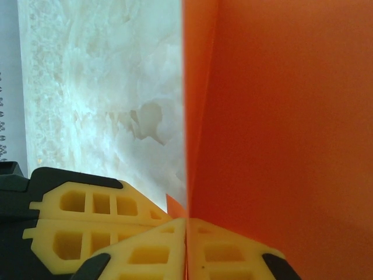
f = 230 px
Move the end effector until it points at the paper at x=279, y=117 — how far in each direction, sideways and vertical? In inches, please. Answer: Right 1.4 inches / up 1.7 inches
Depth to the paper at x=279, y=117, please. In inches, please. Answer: 3.4 inches
